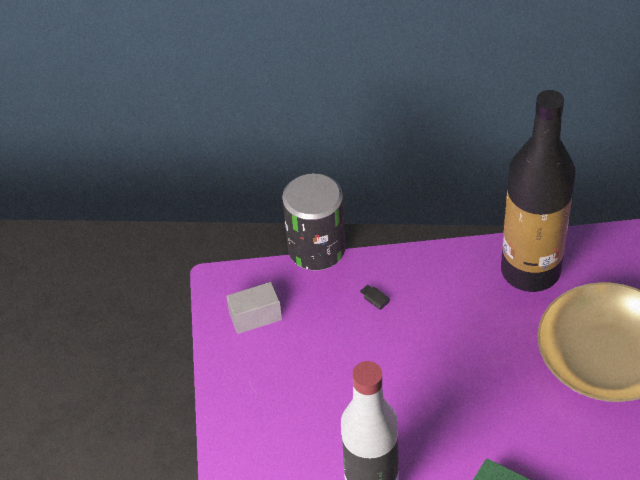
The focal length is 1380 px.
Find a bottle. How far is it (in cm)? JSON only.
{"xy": [538, 202], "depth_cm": 158.3}
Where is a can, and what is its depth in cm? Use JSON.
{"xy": [314, 221], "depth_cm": 167.3}
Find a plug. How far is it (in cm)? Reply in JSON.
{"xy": [375, 297], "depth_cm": 171.1}
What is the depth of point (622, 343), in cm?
165.7
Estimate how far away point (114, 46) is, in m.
2.000
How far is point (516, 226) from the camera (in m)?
1.635
